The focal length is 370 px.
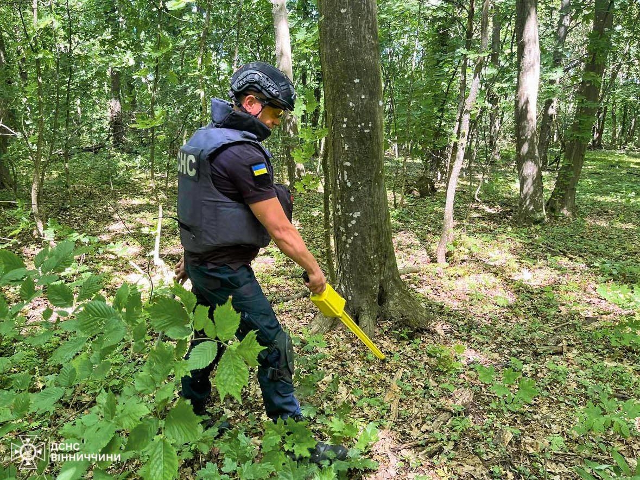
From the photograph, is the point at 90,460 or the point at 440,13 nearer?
the point at 90,460

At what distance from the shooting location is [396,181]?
10.4m

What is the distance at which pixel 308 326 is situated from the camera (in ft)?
12.7

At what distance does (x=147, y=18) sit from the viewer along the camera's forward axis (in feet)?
16.9

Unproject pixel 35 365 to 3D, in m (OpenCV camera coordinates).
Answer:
(-2.42, 1.07, 3.12)

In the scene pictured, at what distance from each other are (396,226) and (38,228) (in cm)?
597

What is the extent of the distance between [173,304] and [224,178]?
1.05 metres

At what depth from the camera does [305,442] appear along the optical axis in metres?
2.12

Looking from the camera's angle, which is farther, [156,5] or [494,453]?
[156,5]

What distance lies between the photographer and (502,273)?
5.34 m

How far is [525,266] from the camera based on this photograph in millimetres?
5590

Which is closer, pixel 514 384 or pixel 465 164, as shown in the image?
pixel 514 384

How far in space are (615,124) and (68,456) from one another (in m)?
36.1

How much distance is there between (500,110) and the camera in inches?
414

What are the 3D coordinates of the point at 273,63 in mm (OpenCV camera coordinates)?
(-1262, -4761, 9945)

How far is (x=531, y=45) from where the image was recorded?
736 cm

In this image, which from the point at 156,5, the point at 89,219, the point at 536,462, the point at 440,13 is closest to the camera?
the point at 536,462

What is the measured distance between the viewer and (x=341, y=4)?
311 centimetres

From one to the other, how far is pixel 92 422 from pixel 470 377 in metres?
2.94

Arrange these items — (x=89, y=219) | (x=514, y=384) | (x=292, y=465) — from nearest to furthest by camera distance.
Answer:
(x=292, y=465)
(x=514, y=384)
(x=89, y=219)

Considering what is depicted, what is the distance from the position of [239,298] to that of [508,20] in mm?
10667

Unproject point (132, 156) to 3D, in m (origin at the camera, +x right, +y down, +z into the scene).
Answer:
(-5.40, -2.40, 10.60)

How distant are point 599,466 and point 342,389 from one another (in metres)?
1.70
